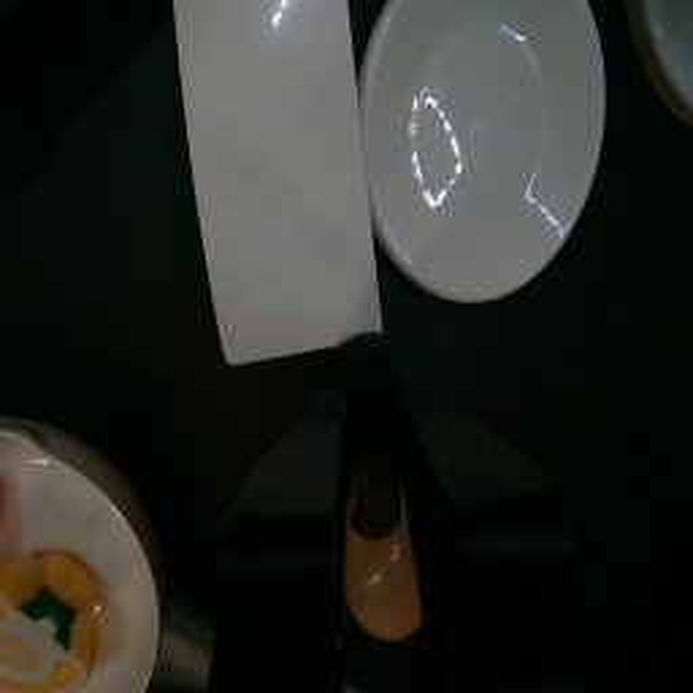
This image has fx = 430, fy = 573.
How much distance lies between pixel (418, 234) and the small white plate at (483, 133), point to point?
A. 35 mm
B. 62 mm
A
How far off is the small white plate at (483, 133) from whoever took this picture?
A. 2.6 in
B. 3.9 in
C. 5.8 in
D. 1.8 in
C
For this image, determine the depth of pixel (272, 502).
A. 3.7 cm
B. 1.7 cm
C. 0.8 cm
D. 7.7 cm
D
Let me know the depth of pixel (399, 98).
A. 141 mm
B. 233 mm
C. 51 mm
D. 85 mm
A
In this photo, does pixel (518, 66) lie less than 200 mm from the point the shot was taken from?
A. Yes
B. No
A
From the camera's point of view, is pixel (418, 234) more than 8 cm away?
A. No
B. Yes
B
